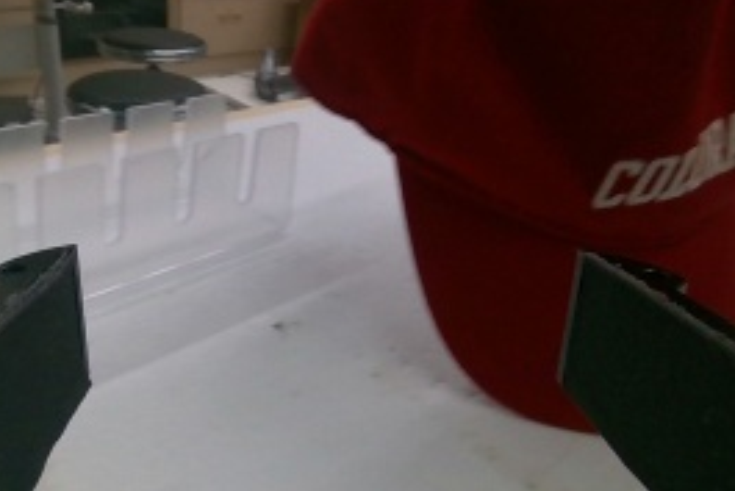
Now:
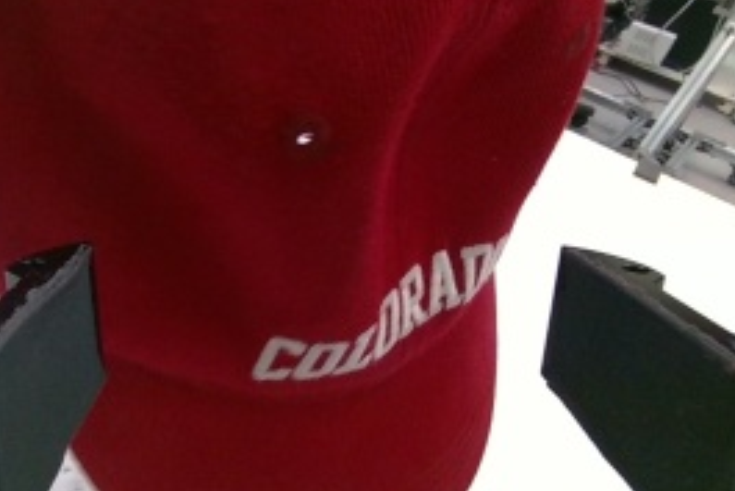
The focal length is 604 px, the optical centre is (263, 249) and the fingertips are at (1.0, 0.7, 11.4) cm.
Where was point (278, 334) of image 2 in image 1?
[621, 158]
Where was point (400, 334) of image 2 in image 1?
[707, 175]
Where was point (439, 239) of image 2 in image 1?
out of view
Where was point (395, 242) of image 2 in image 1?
[715, 83]
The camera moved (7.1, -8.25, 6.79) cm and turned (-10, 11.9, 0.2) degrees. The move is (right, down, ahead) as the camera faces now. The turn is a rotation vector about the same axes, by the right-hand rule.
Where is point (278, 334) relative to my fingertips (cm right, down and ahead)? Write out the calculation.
Match in image 1: (621, 158)
Lens distortion: small
Without the rotation = (621, 158) rotated by (10, -11.9, -0.2) degrees = (478, 59)
Disparity in y = 59 - 334 = -275 px
Pixels from centre = 59 - 249 = -190 px
Depth = (focal length · move down - pixels from centre · move ahead) / disparity = (604 · (-8.25) - (-190) · 6.79) / (-275) = (-4983 - (-1290.1)) / (-275) = -3692.9 / (-275) = 13.4 cm
Right of the camera = (x - centre x) · depth / focal length = (278 - 263) · 13.4 / 604 = 0.3 cm
Down from the camera = (y - centre y) · depth / focal length = (334 - 249) · 13.4 / 604 = 1.9 cm
Offset = (right, down, depth) - fingertips = (0.3, 1.9, 13.4) - (1.0, 0.7, 11.4) = (-0.7, 1.2, 2.0) cm
Between the fingers? no
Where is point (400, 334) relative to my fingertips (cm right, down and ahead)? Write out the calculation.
Match in image 1: (707, 175)
Lens distortion: small
Without the rotation = (707, 175) rotated by (10, -11.9, -0.2) degrees = (548, 79)
Disparity in y = 79 - 334 = -255 px
Pixels from centre = 79 - 249 = -170 px
Depth = (focal length · move down - pixels from centre · move ahead) / disparity = (604 · (-8.25) - (-170) · 6.79) / (-255) = (-4983 - (-1154.3)) / (-255) = -3828.7 / (-255) = 15.0 cm
Right of the camera = (x - centre x) · depth / focal length = (400 - 263) · 15.0 / 604 = 3.4 cm
Down from the camera = (y - centre y) · depth / focal length = (334 - 249) · 15.0 / 604 = 2.1 cm
Offset = (right, down, depth) - fingertips = (3.4, 2.1, 15.0) - (1.0, 0.7, 11.4) = (2.4, 1.4, 3.6) cm
Between the fingers? no
